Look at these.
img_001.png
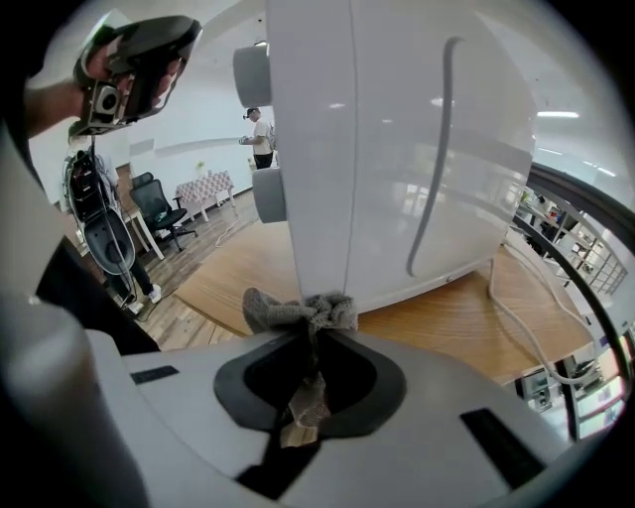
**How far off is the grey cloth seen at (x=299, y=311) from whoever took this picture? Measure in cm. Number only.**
9.7

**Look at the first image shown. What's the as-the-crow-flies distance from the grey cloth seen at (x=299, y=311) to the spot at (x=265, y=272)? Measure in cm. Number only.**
12.0

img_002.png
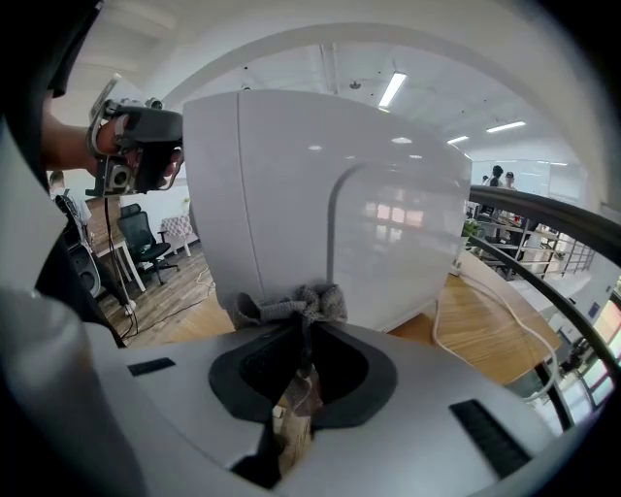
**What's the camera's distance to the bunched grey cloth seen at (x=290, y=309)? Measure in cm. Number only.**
9.7

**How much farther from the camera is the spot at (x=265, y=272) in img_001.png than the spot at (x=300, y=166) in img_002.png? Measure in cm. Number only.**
11.9

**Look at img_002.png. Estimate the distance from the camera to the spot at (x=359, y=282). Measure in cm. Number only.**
12.4

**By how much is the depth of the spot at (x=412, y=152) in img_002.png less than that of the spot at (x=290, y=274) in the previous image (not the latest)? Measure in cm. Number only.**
9.6

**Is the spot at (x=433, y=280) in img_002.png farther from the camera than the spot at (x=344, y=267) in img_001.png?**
Yes

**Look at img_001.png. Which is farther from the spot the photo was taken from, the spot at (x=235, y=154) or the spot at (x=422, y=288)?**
spot at (x=235, y=154)

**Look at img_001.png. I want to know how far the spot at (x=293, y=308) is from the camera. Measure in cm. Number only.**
9.9

